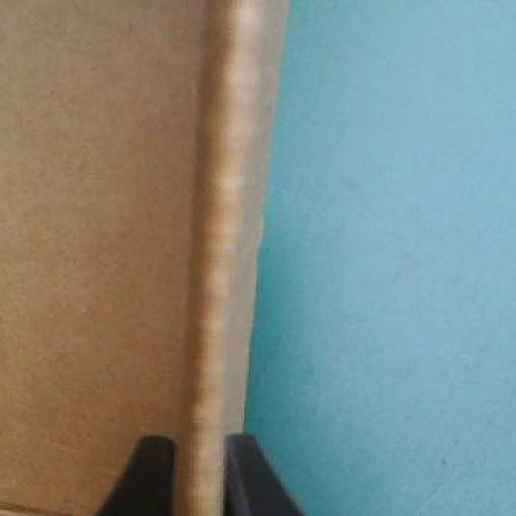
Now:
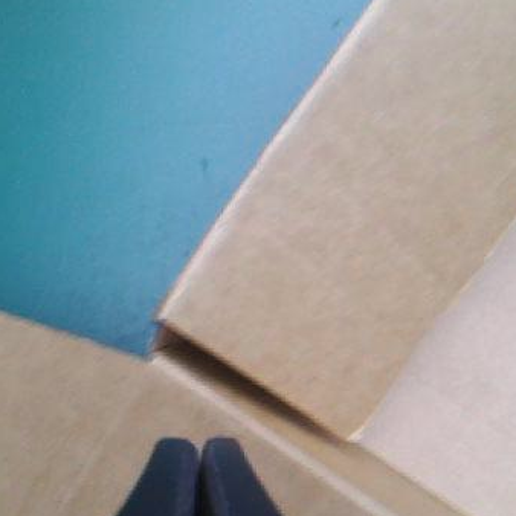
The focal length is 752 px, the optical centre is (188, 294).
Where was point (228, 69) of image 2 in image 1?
out of view
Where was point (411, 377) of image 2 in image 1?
out of view
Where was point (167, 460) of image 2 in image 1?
on the gripper
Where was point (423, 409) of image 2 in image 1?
out of view
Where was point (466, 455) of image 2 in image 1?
out of view
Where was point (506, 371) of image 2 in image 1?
out of view
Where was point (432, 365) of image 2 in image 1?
out of view
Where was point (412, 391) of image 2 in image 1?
out of view
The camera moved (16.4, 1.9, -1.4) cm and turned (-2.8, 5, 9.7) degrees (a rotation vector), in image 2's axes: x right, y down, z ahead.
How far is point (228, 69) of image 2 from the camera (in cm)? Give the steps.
Match in image 1: out of view, so can't triangulate
Depth by eye ≈ 33.1 cm
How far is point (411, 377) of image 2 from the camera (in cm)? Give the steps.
Match in image 1: out of view, so can't triangulate
Depth by eye ≈ 30.7 cm
